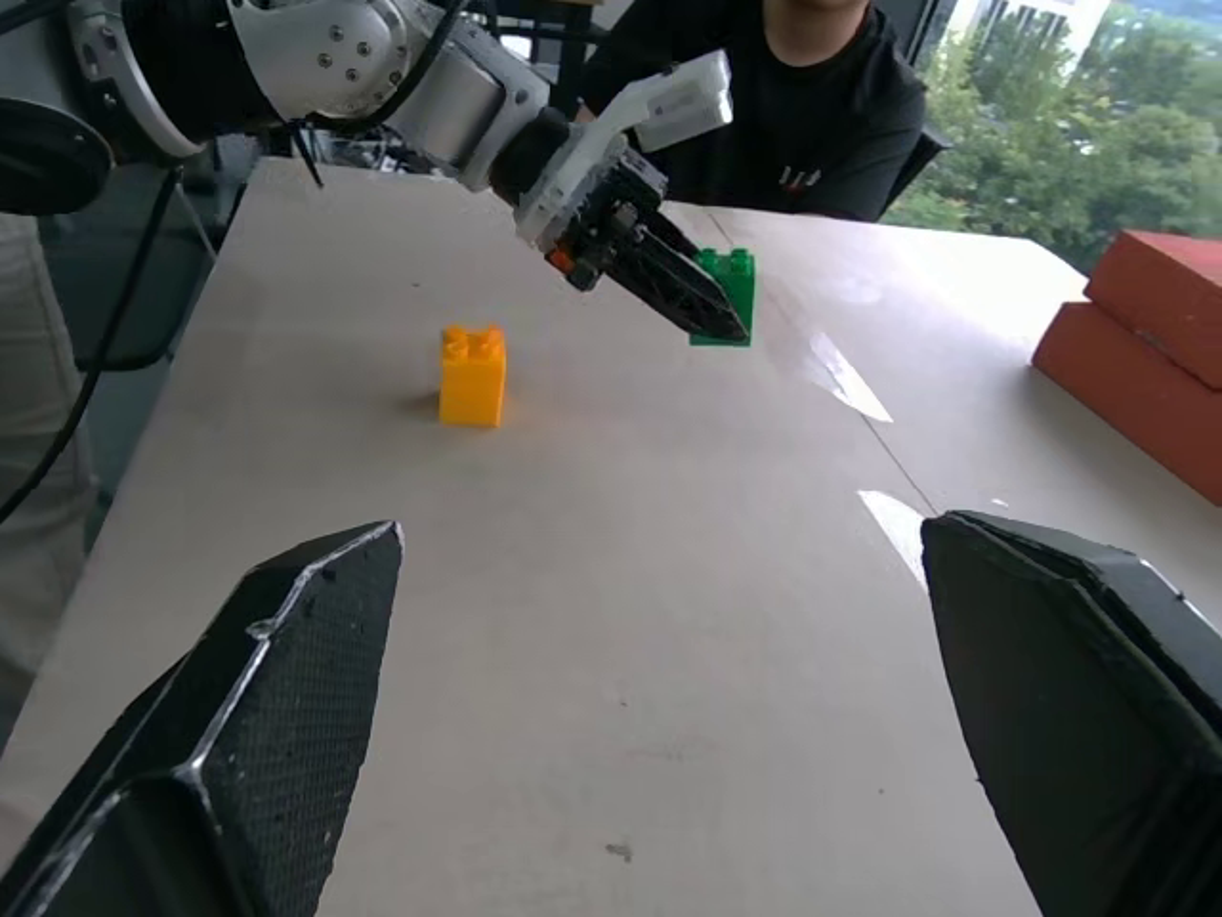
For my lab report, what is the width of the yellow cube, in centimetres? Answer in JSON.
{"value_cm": 3.1}
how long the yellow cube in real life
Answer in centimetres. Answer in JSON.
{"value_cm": 4.8}
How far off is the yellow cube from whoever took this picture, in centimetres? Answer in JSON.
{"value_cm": 37.2}
